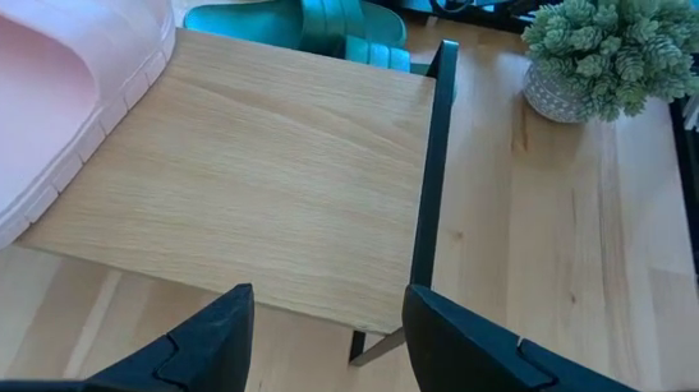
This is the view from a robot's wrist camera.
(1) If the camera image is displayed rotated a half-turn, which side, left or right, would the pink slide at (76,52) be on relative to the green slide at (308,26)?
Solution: right
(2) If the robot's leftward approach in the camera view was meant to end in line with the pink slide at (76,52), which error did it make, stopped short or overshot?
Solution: stopped short
